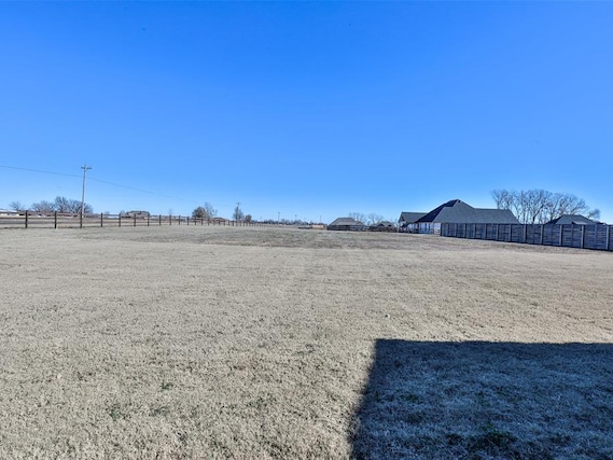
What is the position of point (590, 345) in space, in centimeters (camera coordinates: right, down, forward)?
(288, 117, 344)

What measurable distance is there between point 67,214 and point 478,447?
1071 inches

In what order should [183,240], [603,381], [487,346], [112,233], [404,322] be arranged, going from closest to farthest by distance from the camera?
[603,381]
[487,346]
[404,322]
[183,240]
[112,233]

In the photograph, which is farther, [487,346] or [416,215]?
[416,215]

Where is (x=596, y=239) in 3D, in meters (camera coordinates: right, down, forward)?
(19.03, 0.66, 22.25)

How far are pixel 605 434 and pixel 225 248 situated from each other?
11.8m

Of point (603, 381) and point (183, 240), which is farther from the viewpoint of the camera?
point (183, 240)

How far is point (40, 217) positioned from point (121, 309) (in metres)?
22.9

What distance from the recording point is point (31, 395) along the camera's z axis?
2152 millimetres

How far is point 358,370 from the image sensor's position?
2686mm

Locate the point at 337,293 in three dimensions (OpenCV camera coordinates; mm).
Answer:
(503, 1031, 5443)

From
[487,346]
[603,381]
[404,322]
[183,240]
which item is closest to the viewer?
[603,381]

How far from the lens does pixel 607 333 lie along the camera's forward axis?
12.6ft

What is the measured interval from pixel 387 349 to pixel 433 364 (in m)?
0.44

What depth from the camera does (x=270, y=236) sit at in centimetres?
2336

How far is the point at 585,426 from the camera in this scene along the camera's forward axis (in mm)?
2015

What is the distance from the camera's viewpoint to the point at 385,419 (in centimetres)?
203

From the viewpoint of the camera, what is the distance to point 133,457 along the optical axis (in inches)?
66.3

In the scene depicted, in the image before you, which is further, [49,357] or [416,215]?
[416,215]

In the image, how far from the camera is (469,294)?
5641mm

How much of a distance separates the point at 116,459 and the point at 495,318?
427 cm

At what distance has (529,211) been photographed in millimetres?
76193

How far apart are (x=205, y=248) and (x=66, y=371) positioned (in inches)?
398
